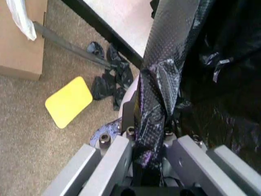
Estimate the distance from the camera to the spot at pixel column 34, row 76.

29.8 centimetres

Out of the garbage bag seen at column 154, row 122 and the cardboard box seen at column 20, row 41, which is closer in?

The garbage bag

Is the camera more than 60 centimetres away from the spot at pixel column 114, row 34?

No

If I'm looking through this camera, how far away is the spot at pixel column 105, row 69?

46.2 centimetres

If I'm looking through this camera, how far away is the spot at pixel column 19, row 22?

24.6 centimetres

